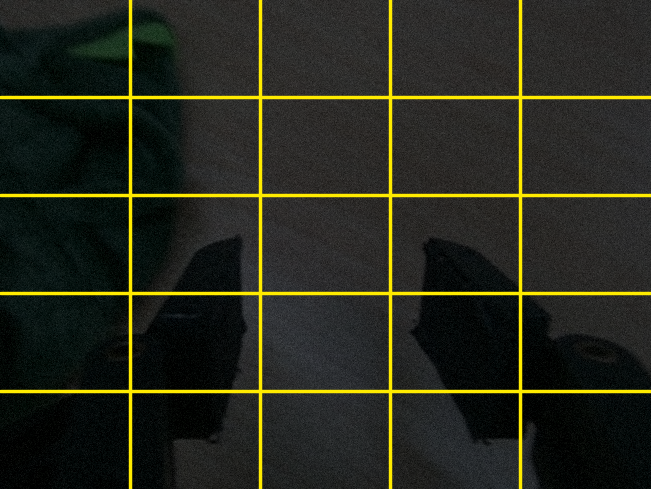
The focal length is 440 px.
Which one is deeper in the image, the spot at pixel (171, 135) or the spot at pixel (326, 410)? When the spot at pixel (326, 410) and the spot at pixel (171, 135) are compared by camera distance, the farther is the spot at pixel (171, 135).
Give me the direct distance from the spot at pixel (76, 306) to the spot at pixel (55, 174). A straight line from the spot at pixel (76, 306) to the spot at pixel (55, 174) would be 4.7cm long.
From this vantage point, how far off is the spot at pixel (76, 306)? The camera is separated from the spot at pixel (76, 306) by 12.8cm.
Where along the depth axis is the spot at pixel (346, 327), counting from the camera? The distance from the camera to the spot at pixel (346, 327) comes out to 13.4cm.
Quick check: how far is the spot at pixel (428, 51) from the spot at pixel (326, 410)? The spot at pixel (326, 410) lies at a distance from the spot at pixel (428, 51) of about 14.9cm.
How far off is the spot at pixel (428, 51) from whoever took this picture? Measured from the camera, the spot at pixel (428, 51) is 18.9cm away.
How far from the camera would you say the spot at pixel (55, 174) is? The picture puts the spot at pixel (55, 174) at a depth of 14.2cm.
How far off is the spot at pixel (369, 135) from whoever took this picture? The distance between the lens and the spot at pixel (369, 135) is 16.7cm.
